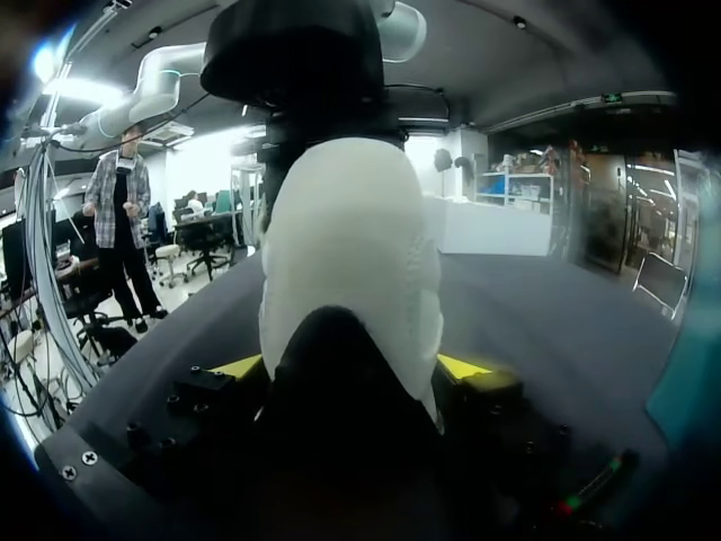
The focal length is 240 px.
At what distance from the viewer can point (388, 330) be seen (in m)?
0.074

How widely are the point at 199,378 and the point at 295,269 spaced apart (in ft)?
0.180

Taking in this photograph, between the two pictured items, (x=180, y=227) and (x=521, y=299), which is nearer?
(x=521, y=299)

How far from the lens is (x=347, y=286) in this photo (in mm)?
73

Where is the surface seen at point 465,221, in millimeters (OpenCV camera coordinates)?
(211, -97, 404)

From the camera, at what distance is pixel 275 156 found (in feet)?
0.401

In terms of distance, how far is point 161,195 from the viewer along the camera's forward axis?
11.442 feet

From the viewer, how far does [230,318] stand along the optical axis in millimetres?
200

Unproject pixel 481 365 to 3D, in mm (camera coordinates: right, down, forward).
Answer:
(86, 62, 134)

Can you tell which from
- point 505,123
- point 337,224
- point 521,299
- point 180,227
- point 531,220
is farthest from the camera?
point 505,123

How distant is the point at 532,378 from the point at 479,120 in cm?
543.6

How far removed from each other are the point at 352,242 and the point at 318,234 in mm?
11

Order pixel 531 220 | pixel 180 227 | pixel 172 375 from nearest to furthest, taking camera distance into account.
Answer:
pixel 172 375, pixel 531 220, pixel 180 227

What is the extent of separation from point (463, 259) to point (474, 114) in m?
5.111

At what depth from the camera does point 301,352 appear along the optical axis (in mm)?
69

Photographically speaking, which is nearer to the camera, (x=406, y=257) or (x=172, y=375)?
(x=406, y=257)

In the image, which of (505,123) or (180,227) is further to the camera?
(505,123)

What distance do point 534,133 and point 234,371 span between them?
5186mm

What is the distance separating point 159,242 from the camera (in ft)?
9.738

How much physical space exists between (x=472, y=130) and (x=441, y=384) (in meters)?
5.650

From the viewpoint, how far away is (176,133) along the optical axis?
2.936m

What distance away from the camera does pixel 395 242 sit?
7.6 centimetres

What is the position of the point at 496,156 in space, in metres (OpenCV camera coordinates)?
(3.094, -2.537, 4.012)
